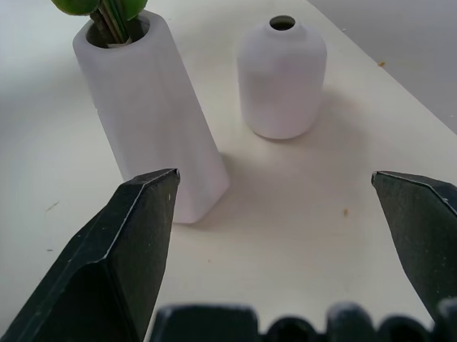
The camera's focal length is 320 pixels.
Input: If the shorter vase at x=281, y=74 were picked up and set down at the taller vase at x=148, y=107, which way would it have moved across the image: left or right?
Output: left
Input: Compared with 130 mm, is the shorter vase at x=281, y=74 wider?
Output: no
